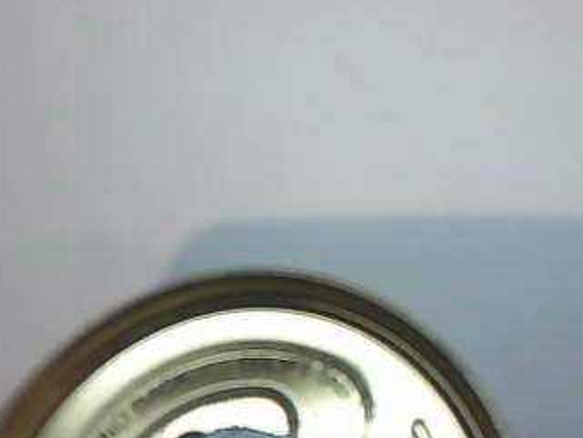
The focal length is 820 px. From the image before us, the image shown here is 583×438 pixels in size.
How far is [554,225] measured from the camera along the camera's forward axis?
126 mm

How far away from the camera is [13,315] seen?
0.135m

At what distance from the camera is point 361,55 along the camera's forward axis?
13.9 cm

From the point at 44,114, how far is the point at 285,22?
4.4cm

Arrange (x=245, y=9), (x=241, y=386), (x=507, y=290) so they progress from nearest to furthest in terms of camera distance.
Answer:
(x=241, y=386) → (x=507, y=290) → (x=245, y=9)

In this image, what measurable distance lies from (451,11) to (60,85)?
69mm

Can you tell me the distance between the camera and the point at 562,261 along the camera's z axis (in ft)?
0.407

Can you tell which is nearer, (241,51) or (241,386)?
(241,386)

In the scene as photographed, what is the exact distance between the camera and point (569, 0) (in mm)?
136

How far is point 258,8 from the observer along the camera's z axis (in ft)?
0.473

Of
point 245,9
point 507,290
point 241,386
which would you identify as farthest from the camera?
point 245,9

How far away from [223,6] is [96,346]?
0.250 feet

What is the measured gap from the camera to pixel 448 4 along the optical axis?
0.456 ft

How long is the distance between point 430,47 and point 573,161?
31mm

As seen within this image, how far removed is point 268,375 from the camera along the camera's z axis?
86 mm

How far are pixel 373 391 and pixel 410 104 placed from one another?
0.064 metres

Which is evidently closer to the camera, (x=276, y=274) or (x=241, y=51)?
(x=276, y=274)

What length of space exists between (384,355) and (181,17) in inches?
3.28

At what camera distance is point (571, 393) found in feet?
0.390

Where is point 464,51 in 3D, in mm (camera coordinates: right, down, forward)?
(29, -28, 136)

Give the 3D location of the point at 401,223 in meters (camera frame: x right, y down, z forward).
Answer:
(0.017, 0.001, 0.130)

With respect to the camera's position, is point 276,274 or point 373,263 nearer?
point 276,274

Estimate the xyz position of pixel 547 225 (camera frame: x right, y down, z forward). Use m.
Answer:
(0.040, 0.001, 0.126)
